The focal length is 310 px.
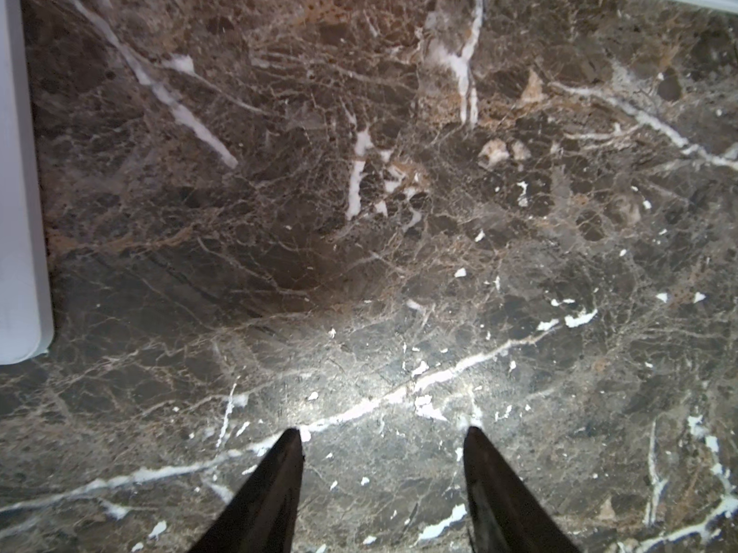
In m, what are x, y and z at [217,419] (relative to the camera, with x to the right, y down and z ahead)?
(-0.073, 0.064, 0.154)

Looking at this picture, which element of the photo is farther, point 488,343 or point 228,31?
point 488,343

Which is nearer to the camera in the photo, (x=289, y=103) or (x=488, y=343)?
(x=289, y=103)

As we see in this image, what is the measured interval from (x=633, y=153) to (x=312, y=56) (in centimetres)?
17.8

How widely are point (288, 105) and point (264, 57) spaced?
0.067ft

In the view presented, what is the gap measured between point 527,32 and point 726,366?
0.236 metres

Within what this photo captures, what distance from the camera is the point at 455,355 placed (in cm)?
16.7

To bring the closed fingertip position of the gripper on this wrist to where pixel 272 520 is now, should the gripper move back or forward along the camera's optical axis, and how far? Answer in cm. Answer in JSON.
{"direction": "back", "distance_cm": 2.2}

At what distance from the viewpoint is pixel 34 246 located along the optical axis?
129 mm

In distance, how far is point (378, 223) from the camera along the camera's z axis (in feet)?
0.499

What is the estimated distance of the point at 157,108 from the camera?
0.132 meters

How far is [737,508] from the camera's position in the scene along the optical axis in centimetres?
21.6

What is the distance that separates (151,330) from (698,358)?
315 millimetres

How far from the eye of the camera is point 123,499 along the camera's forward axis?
0.502ft

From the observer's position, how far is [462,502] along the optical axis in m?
0.181

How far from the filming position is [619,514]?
0.657ft

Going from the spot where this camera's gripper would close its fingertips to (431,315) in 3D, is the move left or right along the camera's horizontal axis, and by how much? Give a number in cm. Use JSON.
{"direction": "right", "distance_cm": 2.9}

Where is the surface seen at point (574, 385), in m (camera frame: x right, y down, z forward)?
(0.123, 0.061, 0.182)

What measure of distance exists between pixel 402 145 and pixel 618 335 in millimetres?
166

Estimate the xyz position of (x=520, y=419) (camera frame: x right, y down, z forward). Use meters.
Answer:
(0.088, 0.077, 0.179)

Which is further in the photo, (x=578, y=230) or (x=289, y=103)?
(x=578, y=230)

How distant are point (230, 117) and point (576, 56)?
17.4cm

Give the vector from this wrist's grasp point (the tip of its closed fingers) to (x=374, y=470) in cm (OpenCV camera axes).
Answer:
(-0.1, 5.0, 7.3)

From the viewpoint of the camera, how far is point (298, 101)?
13.9 cm

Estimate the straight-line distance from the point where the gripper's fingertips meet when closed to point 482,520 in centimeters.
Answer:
3.2
